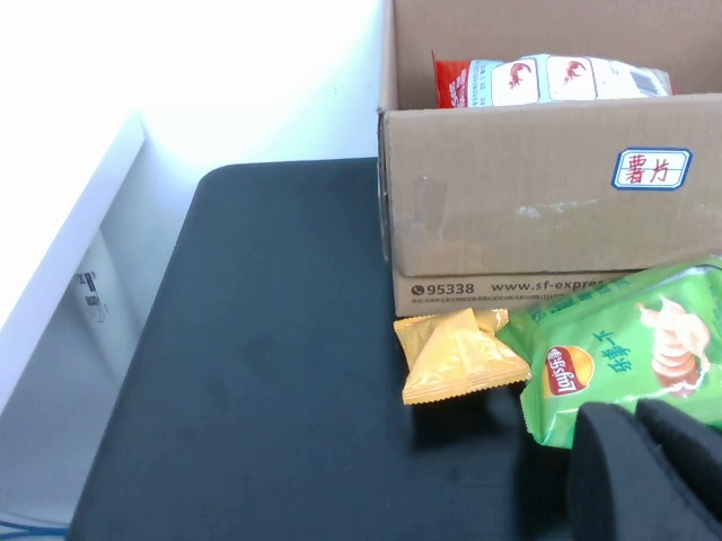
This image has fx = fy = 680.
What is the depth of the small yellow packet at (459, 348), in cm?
41.5
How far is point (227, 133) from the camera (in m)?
0.61
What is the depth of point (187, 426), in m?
0.39
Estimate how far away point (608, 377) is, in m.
0.33
